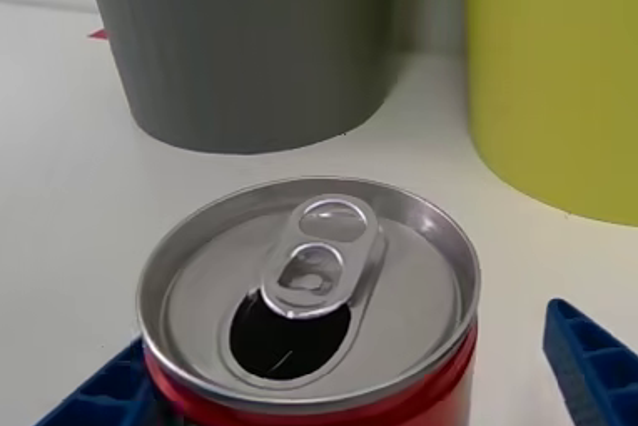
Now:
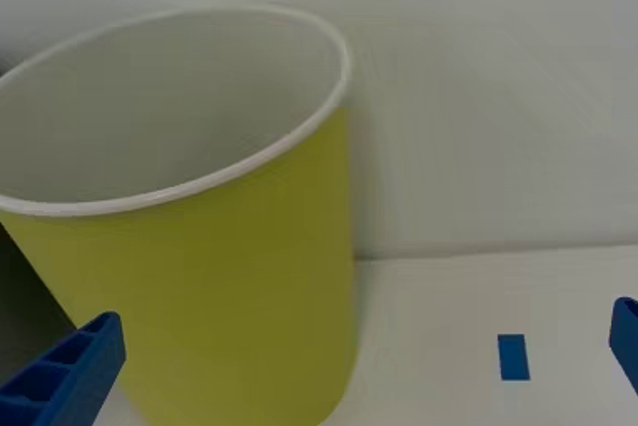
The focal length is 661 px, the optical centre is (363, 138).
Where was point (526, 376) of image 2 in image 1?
out of view
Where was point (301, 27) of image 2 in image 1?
out of view
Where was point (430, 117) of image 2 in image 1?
out of view
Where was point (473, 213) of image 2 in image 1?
out of view
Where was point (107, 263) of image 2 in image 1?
out of view
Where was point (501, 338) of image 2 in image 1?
out of view
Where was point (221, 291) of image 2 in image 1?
out of view
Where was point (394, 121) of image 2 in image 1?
out of view
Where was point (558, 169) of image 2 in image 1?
out of view
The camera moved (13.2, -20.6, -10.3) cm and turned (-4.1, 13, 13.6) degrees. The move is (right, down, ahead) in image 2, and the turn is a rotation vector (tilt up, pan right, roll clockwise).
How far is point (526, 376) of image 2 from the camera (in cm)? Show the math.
In image 1: out of view, so can't triangulate
Depth ~ 44.0 cm
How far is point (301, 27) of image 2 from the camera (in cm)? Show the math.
In image 1: out of view, so can't triangulate
Depth ~ 40.4 cm
